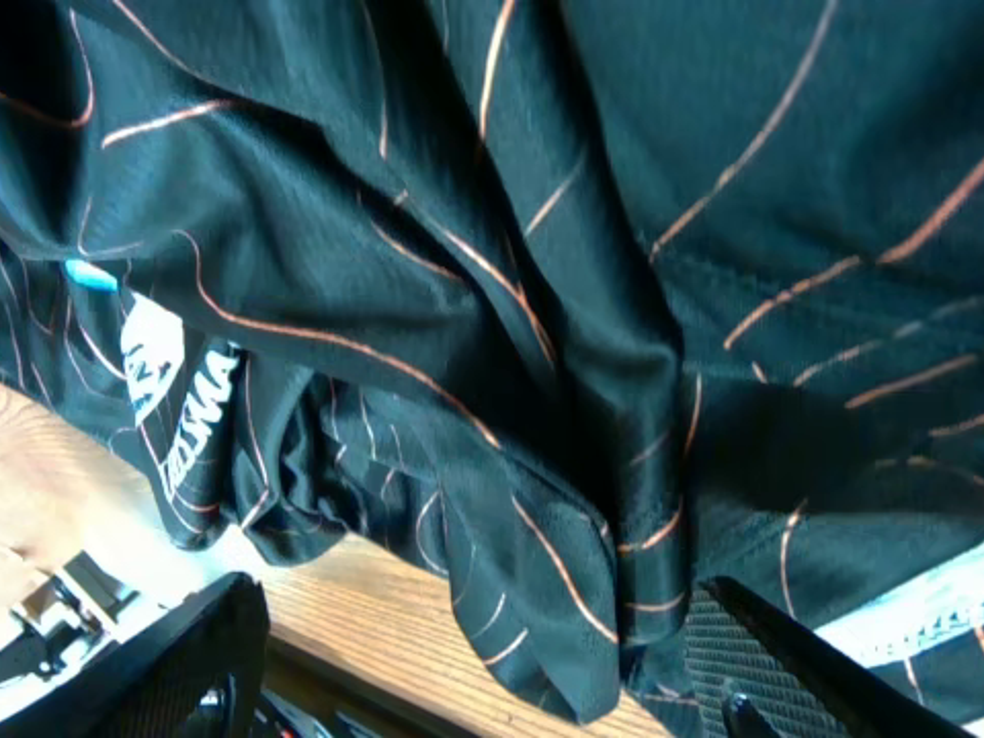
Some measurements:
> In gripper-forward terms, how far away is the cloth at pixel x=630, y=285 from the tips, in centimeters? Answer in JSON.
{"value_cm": 1.1}
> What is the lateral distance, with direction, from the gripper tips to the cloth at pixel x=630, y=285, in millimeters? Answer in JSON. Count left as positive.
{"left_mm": -20}
